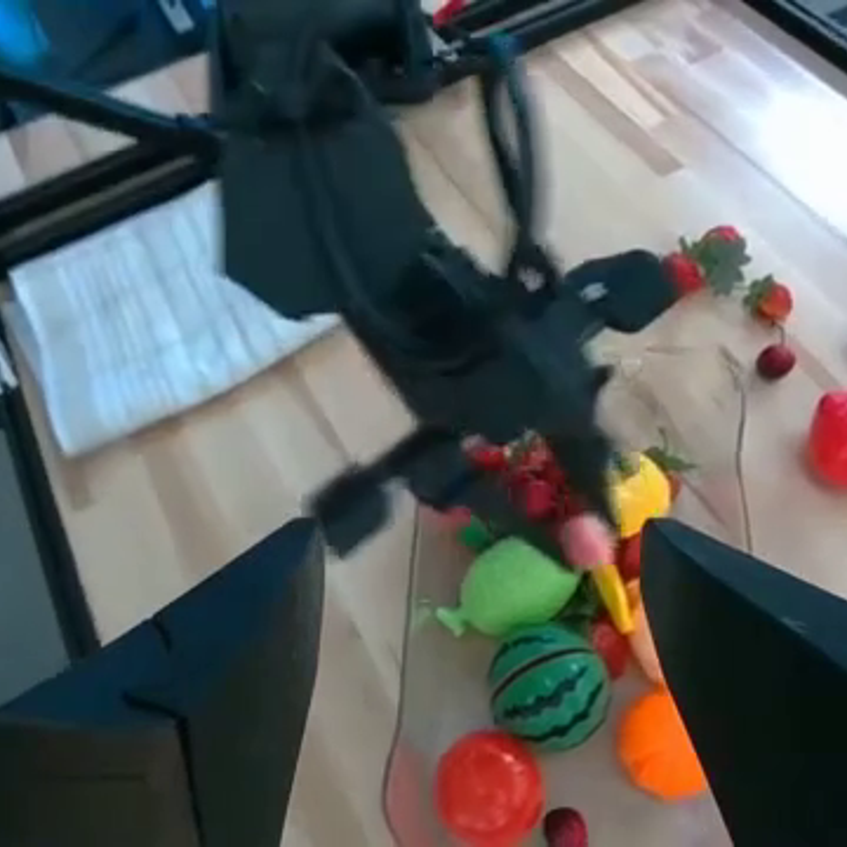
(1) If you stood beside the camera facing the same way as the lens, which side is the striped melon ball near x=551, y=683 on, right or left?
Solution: right
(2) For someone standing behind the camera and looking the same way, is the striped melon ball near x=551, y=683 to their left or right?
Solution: right
